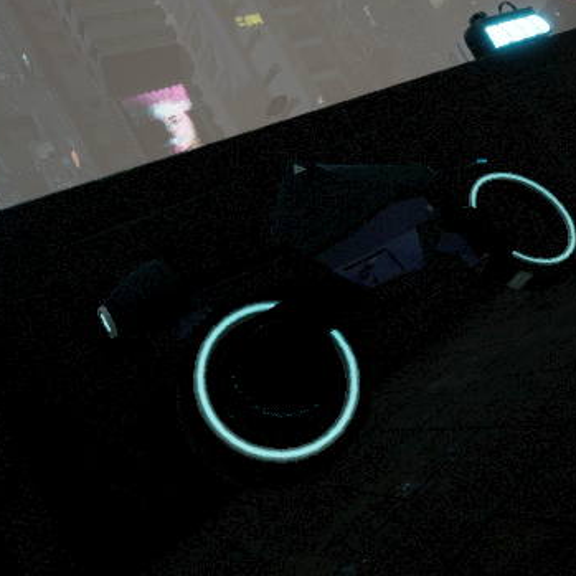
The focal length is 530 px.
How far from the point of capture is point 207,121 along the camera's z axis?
207ft

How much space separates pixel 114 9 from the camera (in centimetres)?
5875

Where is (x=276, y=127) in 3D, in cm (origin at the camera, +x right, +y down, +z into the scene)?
(-7, -120, 387)

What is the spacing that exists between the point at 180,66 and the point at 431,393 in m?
66.7

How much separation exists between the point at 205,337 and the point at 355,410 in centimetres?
78

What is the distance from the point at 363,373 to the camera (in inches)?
104

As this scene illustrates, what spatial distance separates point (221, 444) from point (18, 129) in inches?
2551

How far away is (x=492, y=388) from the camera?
236cm

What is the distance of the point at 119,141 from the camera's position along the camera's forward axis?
203 feet

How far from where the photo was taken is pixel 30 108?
57.5 meters

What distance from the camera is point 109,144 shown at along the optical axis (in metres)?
61.3

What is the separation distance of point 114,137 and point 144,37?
39.0 feet

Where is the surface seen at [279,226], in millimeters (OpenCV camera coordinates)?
(-31, -362, 3097)

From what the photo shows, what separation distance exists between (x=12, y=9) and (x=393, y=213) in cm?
7255

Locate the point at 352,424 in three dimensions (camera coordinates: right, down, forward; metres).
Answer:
(0.32, 0.63, 2.51)

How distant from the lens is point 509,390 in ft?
7.32

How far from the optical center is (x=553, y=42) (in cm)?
562
